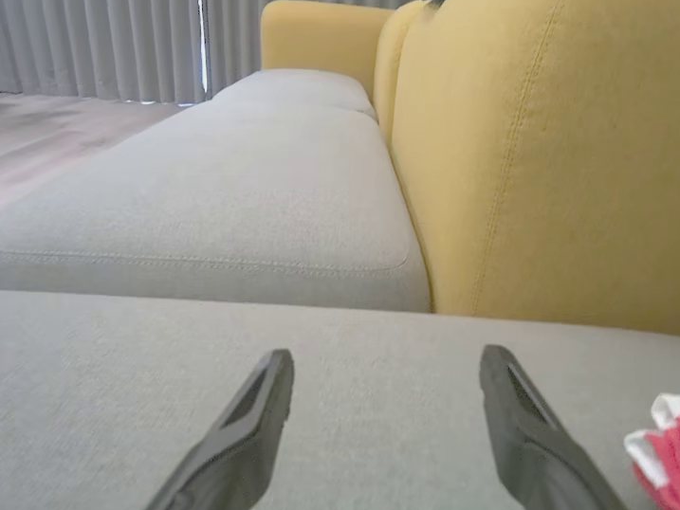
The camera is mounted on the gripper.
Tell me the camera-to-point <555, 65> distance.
402mm
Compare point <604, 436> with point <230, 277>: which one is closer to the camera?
point <604, 436>
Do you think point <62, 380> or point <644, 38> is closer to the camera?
point <62, 380>
